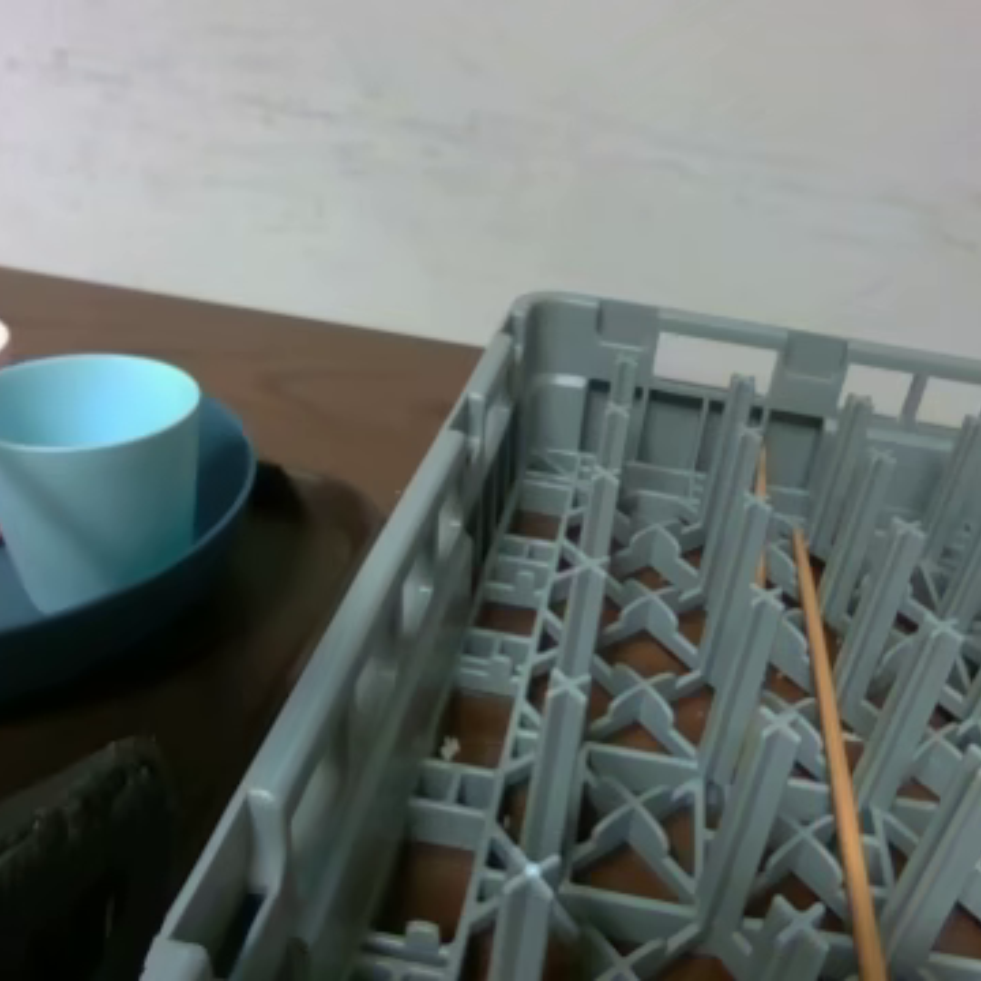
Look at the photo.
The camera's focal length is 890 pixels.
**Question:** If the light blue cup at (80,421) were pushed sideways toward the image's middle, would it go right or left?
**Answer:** Right.

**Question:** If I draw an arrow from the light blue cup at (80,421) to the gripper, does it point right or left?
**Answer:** Right.

